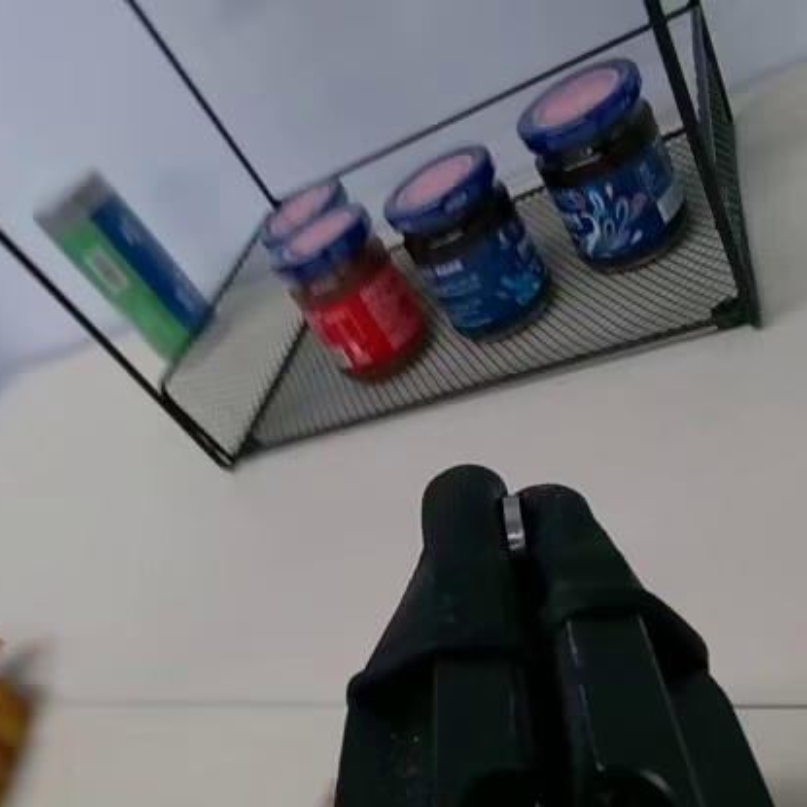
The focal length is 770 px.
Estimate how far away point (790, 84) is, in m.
0.42
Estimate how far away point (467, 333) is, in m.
0.40
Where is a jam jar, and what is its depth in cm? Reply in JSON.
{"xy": [590, 131], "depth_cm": 33.4}
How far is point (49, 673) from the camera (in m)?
0.40
